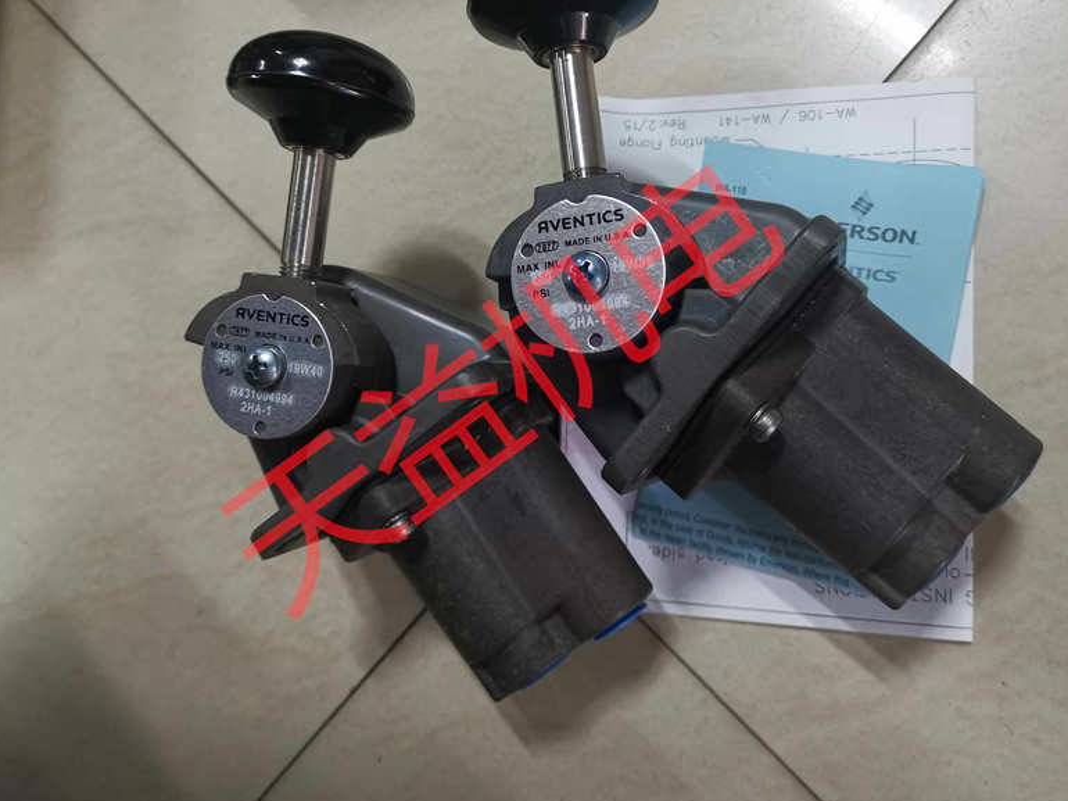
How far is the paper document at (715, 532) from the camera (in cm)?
38.7
